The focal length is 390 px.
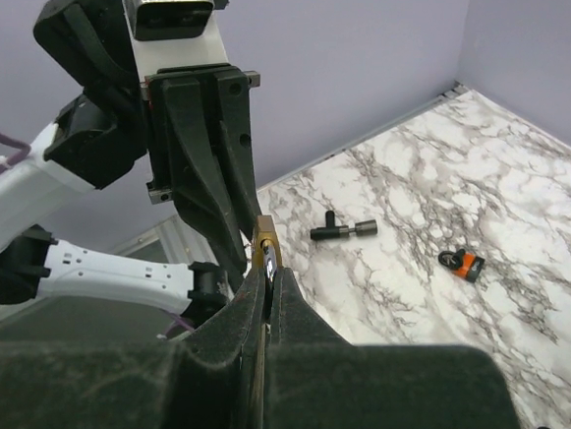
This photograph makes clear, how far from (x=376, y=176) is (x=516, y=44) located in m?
0.397

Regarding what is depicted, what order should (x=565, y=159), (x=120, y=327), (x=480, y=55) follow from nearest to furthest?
(x=120, y=327) → (x=565, y=159) → (x=480, y=55)

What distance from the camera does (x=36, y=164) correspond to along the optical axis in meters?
0.347

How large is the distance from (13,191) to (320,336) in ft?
1.294

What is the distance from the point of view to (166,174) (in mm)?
280

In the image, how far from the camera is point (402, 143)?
2.894 feet

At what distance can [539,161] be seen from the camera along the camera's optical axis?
0.781m

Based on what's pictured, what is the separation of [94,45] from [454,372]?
30.5 centimetres

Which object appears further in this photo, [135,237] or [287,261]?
[135,237]

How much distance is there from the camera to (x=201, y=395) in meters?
0.046

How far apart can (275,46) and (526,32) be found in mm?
509

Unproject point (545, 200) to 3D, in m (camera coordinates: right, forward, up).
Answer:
(0.496, 0.723, 0.027)

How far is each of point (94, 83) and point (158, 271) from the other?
0.323m

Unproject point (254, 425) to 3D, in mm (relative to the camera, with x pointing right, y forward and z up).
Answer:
(-6, 75, -42)

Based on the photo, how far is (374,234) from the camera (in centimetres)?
74.6

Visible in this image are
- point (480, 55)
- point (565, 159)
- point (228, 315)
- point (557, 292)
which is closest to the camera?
point (228, 315)

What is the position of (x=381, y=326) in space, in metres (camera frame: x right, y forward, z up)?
(0.161, 0.635, -0.186)

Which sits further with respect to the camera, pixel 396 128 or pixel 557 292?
pixel 396 128

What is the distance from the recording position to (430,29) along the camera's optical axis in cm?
85.4

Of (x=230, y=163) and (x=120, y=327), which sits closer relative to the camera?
(x=230, y=163)

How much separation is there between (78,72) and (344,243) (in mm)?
556

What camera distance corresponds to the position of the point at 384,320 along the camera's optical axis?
2.099 feet

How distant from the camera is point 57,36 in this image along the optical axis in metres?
0.268
